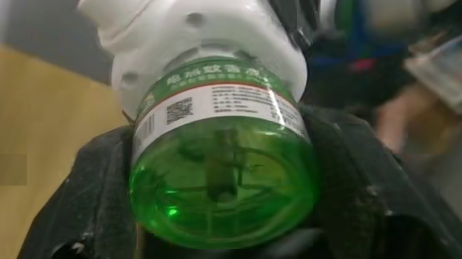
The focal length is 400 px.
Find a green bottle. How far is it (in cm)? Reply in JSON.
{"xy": [250, 194], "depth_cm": 8.6}
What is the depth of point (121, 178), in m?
0.081
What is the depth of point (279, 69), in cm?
11.3
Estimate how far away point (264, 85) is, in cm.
8.8
